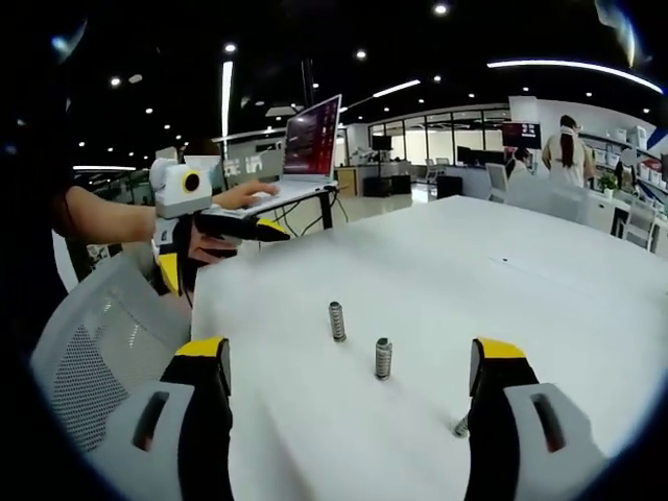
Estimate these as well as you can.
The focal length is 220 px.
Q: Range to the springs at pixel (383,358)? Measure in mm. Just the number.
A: 193
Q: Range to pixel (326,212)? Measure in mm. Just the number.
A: 795
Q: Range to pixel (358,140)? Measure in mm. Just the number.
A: 5568
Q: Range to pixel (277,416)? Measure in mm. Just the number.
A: 163
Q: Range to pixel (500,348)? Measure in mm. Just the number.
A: 103
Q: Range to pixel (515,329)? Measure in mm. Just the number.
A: 218
